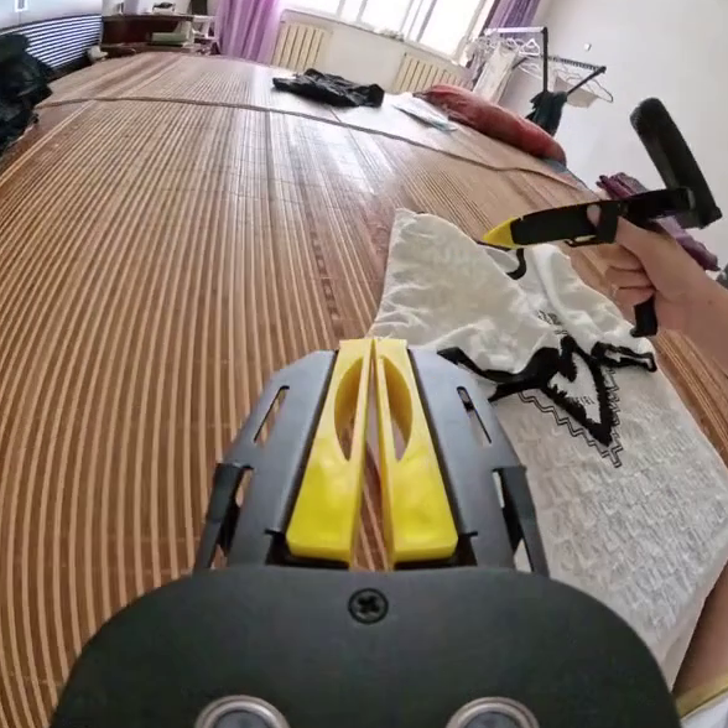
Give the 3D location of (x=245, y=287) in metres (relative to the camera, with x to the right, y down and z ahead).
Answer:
(-0.125, -0.079, 0.349)

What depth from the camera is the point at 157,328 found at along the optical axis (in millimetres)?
282

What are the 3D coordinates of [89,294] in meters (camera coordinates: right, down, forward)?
(-0.267, -0.064, 0.273)

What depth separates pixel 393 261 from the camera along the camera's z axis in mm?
410

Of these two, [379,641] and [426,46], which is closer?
[379,641]

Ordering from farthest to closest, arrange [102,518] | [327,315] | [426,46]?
[426,46] > [327,315] > [102,518]

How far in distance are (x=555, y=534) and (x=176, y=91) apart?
122.6 centimetres

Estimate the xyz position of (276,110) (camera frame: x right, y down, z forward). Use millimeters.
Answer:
(-228, -649, 740)

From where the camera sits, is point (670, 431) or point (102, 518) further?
point (670, 431)

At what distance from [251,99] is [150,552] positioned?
41.03 inches

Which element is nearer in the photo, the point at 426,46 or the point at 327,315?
the point at 327,315

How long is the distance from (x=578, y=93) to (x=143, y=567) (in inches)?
152.93

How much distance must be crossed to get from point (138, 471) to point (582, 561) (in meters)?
0.375

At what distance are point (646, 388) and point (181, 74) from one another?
1569mm

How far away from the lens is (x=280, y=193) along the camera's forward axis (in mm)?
490

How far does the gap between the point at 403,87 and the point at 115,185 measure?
451.6 centimetres

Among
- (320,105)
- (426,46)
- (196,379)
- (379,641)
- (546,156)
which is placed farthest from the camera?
(426,46)

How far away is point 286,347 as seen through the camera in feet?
1.044

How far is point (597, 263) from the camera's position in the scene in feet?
2.450

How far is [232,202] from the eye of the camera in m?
0.435

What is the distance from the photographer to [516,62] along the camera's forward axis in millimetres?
2428

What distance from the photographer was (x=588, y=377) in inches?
17.41

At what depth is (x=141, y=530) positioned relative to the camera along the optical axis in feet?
0.608
